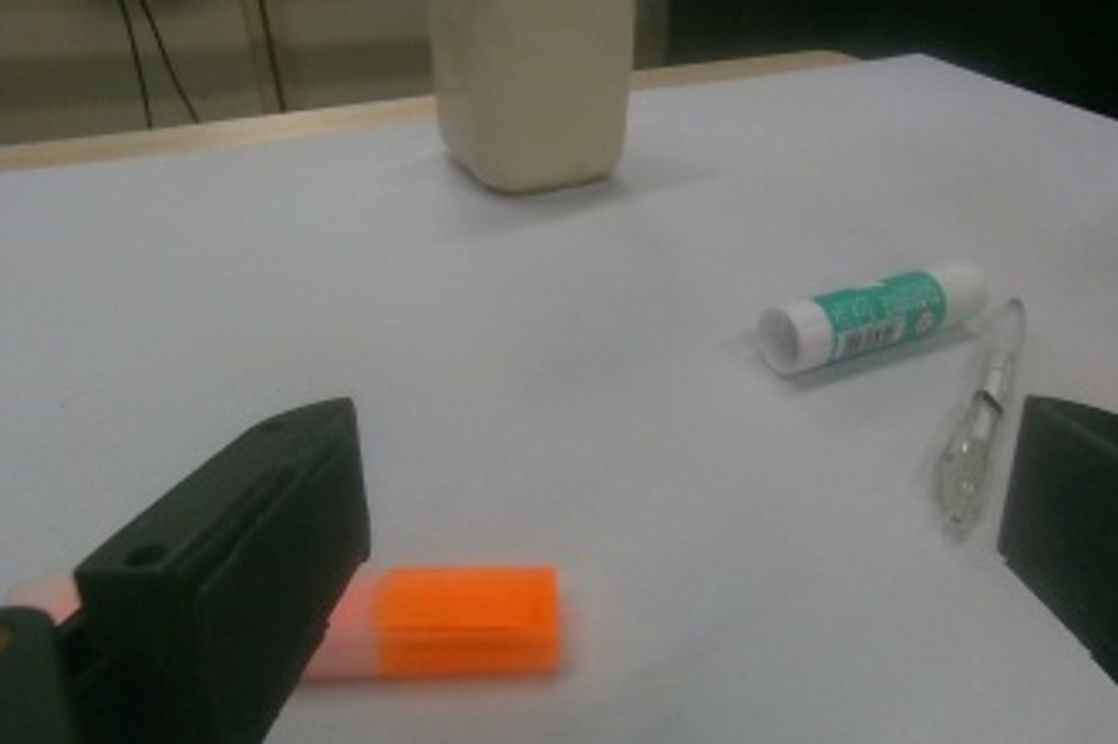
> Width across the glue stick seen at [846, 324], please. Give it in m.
0.024 m.
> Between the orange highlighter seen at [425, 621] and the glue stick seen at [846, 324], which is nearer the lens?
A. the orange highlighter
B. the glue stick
A.
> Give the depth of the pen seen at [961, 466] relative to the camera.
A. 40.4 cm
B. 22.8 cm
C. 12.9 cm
B.
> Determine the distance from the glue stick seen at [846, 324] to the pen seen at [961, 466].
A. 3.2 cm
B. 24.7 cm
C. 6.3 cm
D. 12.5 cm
C.
